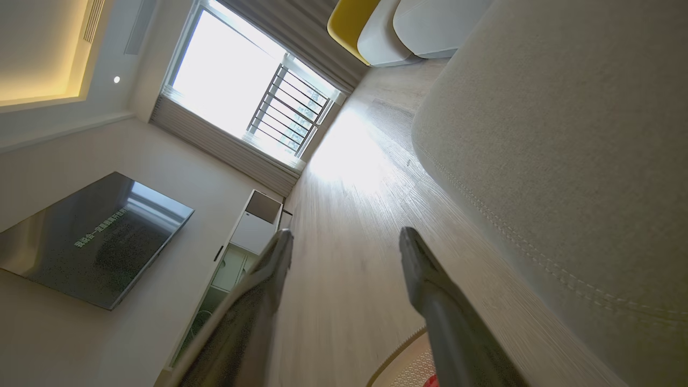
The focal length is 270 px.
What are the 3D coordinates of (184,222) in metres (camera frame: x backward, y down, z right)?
(-2.155, 0.238, -1.288)

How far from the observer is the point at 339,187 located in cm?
189.8

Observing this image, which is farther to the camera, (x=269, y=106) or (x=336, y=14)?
(x=269, y=106)

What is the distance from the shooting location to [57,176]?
1872 millimetres

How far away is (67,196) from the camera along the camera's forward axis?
1.723 m

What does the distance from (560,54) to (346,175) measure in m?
1.652

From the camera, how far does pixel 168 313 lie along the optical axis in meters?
1.592

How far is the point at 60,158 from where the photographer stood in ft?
6.605

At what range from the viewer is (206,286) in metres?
1.517

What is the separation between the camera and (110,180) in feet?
6.732

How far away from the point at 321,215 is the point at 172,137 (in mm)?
2430

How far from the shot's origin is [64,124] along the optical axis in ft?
7.568

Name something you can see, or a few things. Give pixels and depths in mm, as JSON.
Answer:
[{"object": "low cabinet", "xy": [253, 226], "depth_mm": 2148}, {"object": "dark TV", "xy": [91, 237], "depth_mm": 1605}]

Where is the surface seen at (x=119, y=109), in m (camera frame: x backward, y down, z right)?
(-2.919, -0.933, -2.508)

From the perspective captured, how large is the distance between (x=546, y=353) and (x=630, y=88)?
1.521 ft

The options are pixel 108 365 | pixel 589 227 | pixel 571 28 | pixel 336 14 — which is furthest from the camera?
pixel 336 14

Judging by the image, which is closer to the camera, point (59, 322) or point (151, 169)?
point (59, 322)

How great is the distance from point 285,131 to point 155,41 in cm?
167.4
